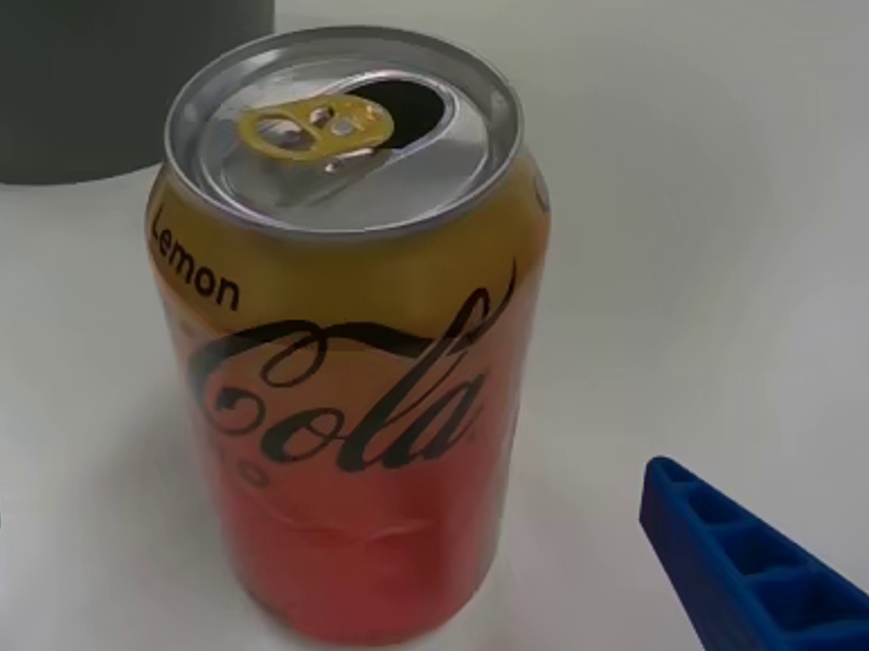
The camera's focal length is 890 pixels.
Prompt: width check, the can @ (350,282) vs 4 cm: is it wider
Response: Yes

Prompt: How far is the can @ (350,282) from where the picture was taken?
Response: 120 mm or so.

